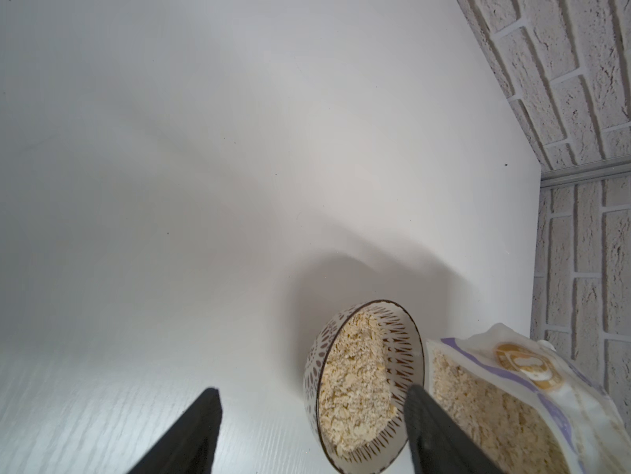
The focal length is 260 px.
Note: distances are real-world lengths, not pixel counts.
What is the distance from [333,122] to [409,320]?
17.6 cm

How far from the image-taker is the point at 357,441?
191 millimetres

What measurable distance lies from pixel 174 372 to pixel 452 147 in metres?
0.410

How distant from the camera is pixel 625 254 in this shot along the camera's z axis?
1.779 feet

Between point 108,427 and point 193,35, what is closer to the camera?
point 108,427

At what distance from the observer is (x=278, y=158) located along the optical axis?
21.1 cm

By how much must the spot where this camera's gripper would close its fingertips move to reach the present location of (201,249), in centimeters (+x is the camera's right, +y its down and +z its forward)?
(-7.5, -4.4, 7.9)

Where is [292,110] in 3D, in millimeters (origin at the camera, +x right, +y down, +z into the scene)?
(-19, -98, 221)

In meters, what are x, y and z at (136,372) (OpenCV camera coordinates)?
(-0.102, 0.072, 0.150)

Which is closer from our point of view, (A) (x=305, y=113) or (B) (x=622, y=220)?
(A) (x=305, y=113)

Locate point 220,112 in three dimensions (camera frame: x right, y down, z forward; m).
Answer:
(-0.066, -0.081, 0.186)

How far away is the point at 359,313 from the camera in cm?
20.7

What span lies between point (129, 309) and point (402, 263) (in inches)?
9.85

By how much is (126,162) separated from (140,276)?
0.202 feet

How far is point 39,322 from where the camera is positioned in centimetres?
12.9

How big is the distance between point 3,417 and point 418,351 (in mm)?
246

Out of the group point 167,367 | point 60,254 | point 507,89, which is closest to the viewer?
point 60,254

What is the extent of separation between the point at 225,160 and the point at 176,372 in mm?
132

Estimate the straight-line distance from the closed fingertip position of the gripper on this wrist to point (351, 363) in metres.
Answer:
0.116

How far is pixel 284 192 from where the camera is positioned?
0.693 feet

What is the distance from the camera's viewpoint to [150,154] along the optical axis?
16.0cm

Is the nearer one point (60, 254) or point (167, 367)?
point (60, 254)

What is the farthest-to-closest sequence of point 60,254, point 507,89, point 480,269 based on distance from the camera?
1. point 507,89
2. point 480,269
3. point 60,254

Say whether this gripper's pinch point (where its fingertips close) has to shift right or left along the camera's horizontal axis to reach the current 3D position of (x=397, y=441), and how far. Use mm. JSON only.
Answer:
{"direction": "right", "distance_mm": 63}

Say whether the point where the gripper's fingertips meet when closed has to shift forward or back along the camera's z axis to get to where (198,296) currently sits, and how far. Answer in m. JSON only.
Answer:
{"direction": "forward", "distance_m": 0.077}

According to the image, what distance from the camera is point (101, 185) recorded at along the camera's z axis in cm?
14.6

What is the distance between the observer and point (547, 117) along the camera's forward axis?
1.847ft
